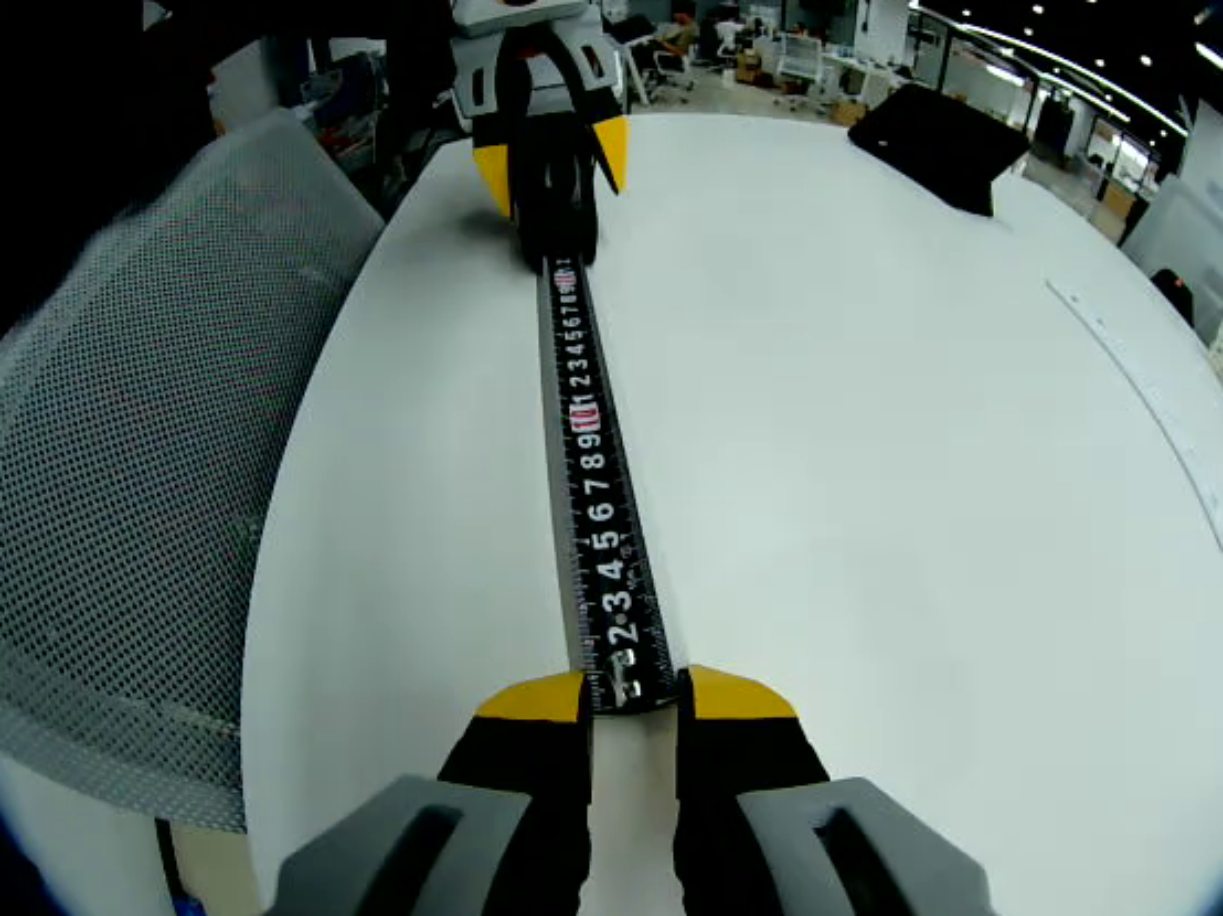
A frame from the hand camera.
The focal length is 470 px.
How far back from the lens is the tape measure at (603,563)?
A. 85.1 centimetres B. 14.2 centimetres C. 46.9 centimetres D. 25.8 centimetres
B
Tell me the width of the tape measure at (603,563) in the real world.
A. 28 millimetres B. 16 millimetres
A
